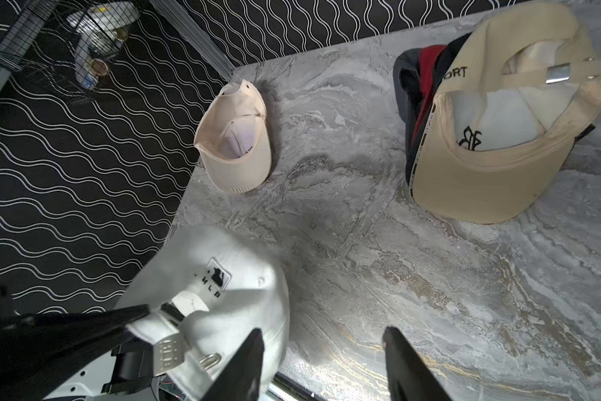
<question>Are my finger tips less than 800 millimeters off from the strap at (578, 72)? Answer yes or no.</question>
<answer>yes</answer>
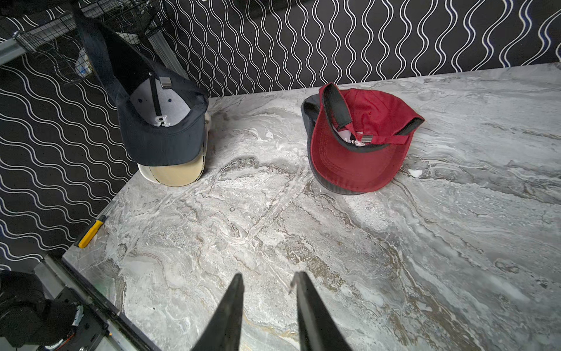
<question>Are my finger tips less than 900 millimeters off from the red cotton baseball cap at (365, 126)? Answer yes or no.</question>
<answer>yes</answer>
